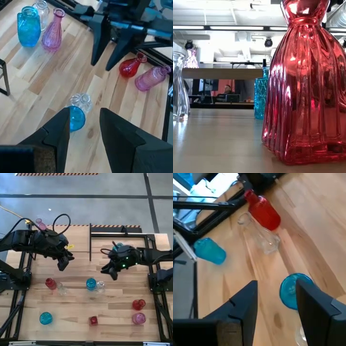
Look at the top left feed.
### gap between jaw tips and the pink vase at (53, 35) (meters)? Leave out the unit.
0.444

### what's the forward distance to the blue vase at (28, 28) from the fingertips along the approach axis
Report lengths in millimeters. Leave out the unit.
388

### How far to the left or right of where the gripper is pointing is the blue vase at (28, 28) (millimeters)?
142 to the left

